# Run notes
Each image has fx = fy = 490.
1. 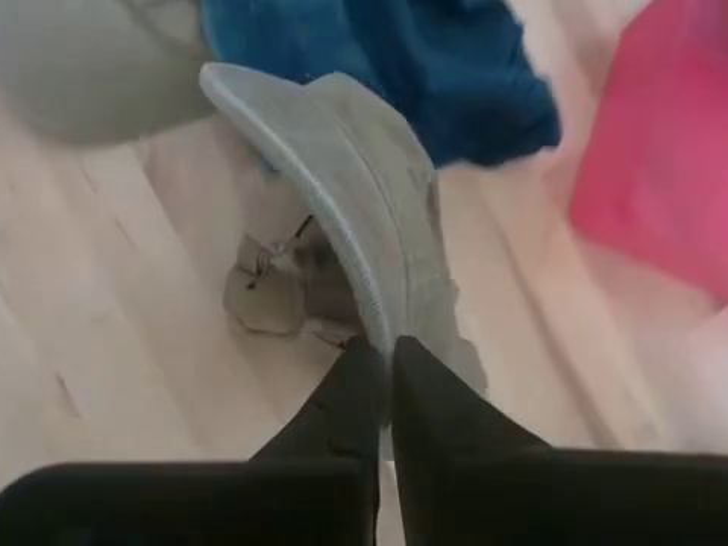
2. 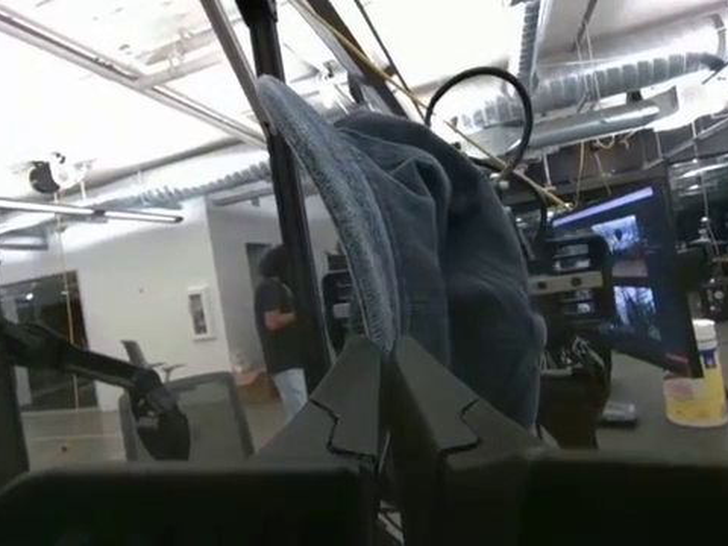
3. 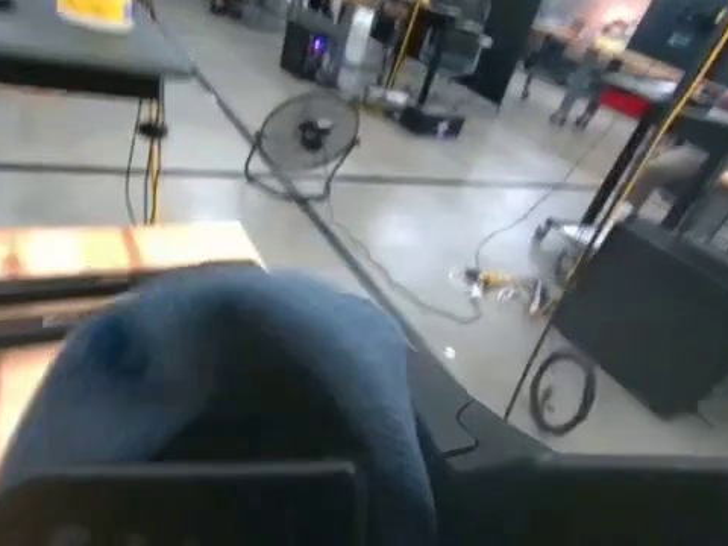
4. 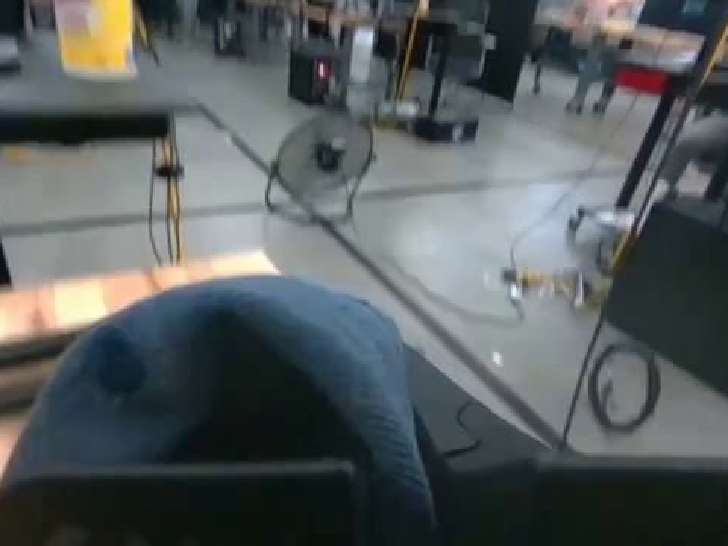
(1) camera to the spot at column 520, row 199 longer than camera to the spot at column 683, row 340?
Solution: yes
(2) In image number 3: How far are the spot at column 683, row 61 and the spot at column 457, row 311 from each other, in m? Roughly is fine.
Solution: 1.57
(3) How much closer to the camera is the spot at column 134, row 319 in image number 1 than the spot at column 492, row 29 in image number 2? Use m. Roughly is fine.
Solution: 3.58
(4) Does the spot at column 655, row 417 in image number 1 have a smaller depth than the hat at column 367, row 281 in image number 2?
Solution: no
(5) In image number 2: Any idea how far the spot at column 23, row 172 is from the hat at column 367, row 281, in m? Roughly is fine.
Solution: 5.34
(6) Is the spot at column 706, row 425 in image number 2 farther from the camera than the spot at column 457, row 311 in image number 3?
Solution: no
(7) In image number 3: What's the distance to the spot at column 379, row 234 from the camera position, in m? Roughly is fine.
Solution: 2.67
